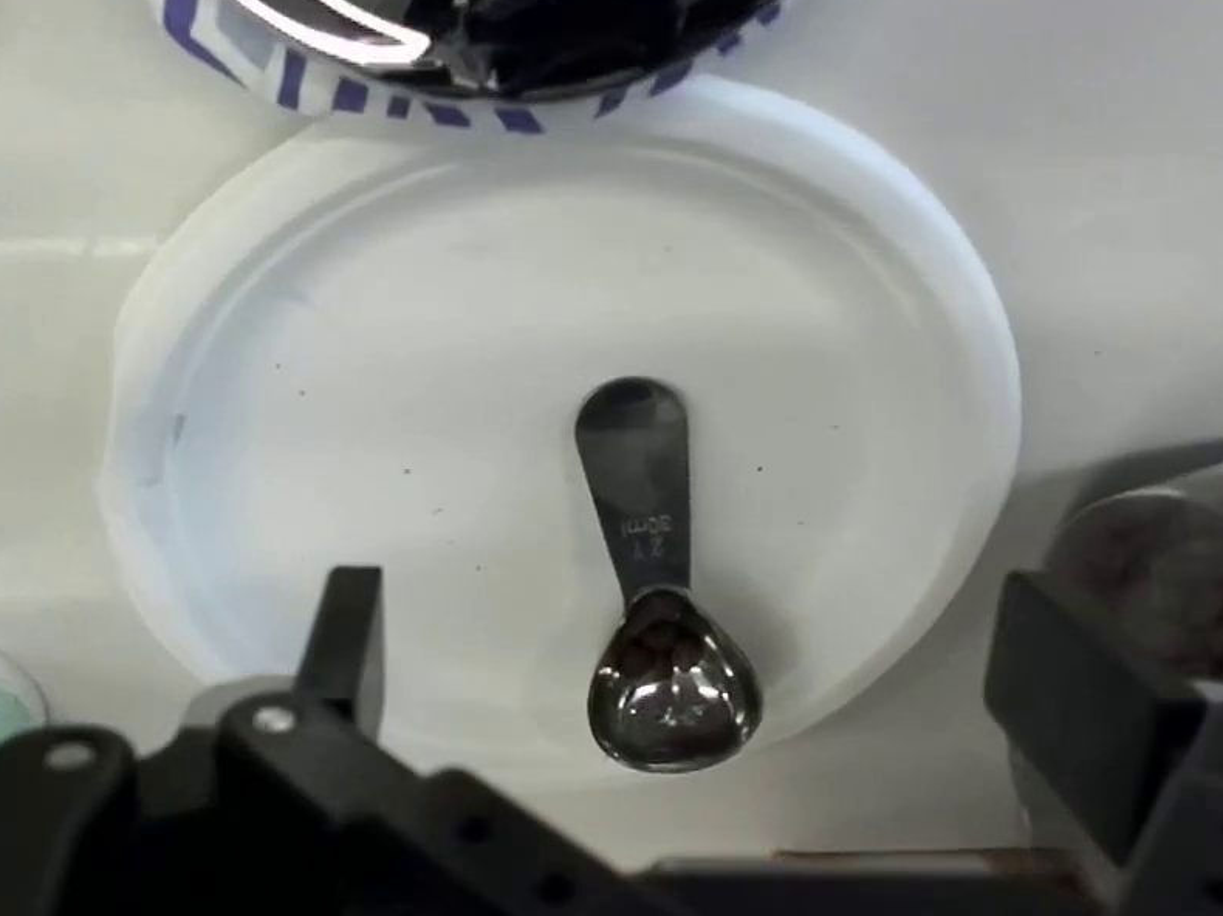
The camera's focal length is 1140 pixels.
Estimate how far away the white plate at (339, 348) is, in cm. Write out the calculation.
Physical size: about 22.6 cm
Edges: (100, 503), (1020, 401)
Size in the image = sqrt((1020 - 100)^2 + (503 - 401)^2) = 926 px
Depth = focal length * physical size / size in the image = 1140 * 22.6 / 926 = 27.8 cm
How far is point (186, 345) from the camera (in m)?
0.266
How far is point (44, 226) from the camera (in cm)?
25.9
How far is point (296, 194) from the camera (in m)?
0.242
